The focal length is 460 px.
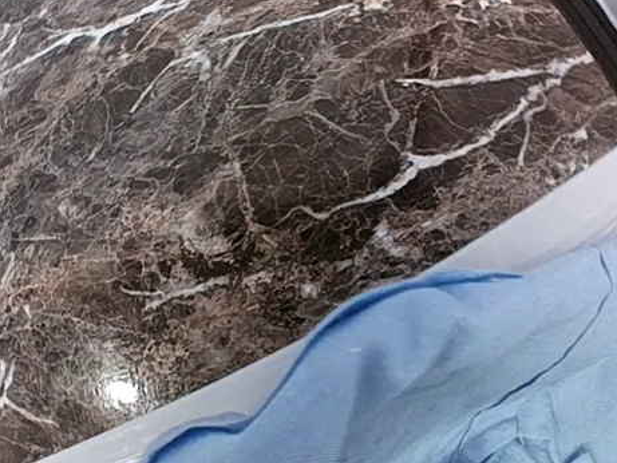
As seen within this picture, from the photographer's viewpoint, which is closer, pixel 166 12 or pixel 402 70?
pixel 402 70

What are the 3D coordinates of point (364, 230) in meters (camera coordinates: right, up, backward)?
(0.026, 0.000, -0.214)

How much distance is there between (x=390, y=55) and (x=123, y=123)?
15.9 cm

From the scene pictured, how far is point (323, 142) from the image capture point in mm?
228

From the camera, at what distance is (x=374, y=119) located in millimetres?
226

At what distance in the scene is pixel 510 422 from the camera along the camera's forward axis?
0.153 metres

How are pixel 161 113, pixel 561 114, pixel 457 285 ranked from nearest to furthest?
pixel 457 285 < pixel 561 114 < pixel 161 113

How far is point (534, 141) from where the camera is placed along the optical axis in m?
0.210

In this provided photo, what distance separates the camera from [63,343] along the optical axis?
0.736 feet

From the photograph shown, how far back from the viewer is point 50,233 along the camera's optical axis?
24.3 centimetres

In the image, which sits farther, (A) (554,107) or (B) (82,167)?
(B) (82,167)

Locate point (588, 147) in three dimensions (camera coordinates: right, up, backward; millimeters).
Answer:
(145, 41, -204)

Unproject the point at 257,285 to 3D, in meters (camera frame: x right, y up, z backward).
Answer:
(-0.024, -0.026, -0.216)

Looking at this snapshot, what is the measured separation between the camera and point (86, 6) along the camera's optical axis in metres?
0.287

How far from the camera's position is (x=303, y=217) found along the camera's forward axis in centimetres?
22.0

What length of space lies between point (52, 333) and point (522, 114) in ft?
0.920

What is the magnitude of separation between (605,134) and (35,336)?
33.4 cm

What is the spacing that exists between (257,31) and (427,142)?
0.120m

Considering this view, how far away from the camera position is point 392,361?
9.5 centimetres

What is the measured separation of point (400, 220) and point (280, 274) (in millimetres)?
62

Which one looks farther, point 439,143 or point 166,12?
point 166,12

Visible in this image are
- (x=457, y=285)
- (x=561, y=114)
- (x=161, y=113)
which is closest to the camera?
(x=457, y=285)

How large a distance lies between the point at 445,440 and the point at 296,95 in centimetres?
18.0
